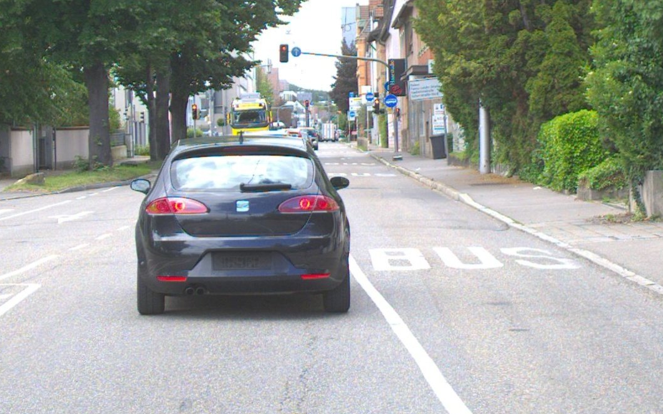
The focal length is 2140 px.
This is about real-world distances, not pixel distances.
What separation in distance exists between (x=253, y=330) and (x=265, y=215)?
1.37 meters

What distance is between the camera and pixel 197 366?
12876 millimetres

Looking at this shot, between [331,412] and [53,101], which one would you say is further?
[53,101]

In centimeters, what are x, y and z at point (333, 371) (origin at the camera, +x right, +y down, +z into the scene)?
(1, 97, 1261)

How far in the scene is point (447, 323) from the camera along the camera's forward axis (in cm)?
1581

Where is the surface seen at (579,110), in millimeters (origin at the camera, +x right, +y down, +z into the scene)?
(4997, -1936, 43219)

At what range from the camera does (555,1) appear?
4680 centimetres

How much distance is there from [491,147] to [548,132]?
57.8 feet

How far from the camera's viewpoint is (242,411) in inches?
433

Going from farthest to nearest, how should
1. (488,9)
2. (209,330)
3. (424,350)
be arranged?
(488,9)
(209,330)
(424,350)

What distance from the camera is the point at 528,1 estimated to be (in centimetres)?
4704

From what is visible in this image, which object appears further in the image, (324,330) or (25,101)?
(25,101)

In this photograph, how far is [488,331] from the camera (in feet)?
49.3

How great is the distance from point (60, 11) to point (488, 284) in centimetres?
5197

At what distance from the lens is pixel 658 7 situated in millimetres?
29555

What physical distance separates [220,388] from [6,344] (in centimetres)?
287

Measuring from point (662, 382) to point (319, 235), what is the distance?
477cm

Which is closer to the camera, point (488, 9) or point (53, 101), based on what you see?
point (488, 9)

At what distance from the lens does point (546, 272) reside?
2084cm

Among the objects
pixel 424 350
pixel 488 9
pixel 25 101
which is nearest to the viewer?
pixel 424 350

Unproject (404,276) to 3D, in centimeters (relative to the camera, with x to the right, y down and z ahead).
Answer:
(69, 66, 2039)

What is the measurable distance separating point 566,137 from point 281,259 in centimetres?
2923

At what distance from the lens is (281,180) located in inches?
642
